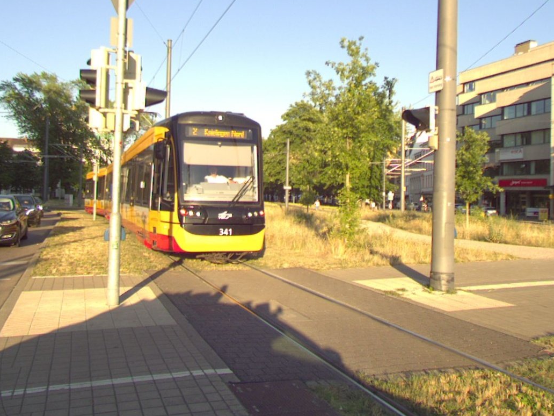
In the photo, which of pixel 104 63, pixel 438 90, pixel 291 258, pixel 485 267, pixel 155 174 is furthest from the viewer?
pixel 291 258

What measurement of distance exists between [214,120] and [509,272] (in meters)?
6.79

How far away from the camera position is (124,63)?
23.5ft

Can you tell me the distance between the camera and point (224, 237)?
11185mm

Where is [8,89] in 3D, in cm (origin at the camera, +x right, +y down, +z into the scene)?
(-3891, -1665, 7547)

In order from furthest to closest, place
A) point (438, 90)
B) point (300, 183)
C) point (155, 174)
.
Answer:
point (300, 183), point (155, 174), point (438, 90)

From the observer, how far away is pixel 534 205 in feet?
259

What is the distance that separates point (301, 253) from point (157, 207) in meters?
4.58

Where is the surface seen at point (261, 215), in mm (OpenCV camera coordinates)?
(-354, 160, 11651)

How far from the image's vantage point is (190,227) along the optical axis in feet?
36.1

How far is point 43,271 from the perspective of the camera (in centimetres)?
1005

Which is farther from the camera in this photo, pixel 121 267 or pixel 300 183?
pixel 300 183

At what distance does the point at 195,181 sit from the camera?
13259 millimetres

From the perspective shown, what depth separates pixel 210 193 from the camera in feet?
37.9

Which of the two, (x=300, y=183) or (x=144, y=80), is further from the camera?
(x=300, y=183)

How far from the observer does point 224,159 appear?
39.0 ft

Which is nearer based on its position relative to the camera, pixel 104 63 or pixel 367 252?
pixel 104 63

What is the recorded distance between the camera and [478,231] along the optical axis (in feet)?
72.5

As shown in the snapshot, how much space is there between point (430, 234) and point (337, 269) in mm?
15421

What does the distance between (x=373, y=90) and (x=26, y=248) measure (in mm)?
10509

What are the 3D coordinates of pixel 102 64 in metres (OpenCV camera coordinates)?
(-2.36, -1.88, 7.06)

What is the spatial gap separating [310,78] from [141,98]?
7.65 m

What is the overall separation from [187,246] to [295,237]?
963 centimetres
